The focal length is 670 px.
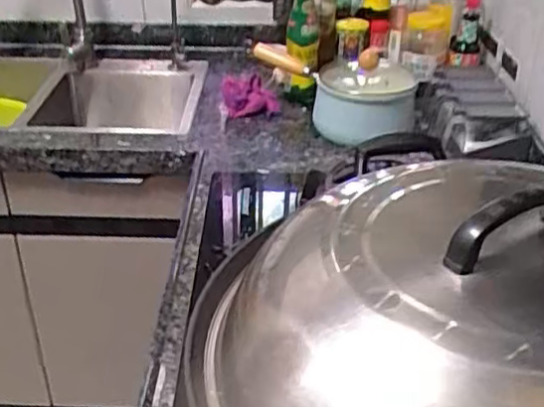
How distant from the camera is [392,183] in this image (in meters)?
0.575

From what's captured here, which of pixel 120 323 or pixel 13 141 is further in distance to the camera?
pixel 120 323

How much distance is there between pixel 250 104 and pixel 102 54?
42.0 centimetres

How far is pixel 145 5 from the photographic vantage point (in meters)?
1.739

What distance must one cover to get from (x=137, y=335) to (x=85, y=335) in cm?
12.1

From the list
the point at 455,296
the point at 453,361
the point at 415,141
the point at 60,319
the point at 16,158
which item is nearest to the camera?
the point at 453,361

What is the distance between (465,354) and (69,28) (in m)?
1.371

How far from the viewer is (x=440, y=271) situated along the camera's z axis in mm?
460

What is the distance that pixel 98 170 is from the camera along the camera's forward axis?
49.29 inches

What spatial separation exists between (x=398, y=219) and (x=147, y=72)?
3.892 feet

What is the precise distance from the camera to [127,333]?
1516 mm

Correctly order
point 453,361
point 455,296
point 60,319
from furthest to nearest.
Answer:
point 60,319 → point 455,296 → point 453,361

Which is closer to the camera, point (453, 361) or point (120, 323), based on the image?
point (453, 361)

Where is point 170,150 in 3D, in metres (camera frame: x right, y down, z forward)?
(-0.188, -0.099, 1.244)

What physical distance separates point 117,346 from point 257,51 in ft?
2.444

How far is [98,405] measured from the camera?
1630 mm

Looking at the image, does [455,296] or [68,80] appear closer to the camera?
[455,296]

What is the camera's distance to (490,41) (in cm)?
149.2

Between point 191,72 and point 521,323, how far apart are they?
125.6 cm

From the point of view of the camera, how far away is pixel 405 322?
418mm

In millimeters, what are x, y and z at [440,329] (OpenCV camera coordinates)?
(101, 76, 408)

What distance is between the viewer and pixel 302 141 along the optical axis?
1302 mm

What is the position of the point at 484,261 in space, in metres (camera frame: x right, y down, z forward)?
(0.144, 0.039, 0.460)
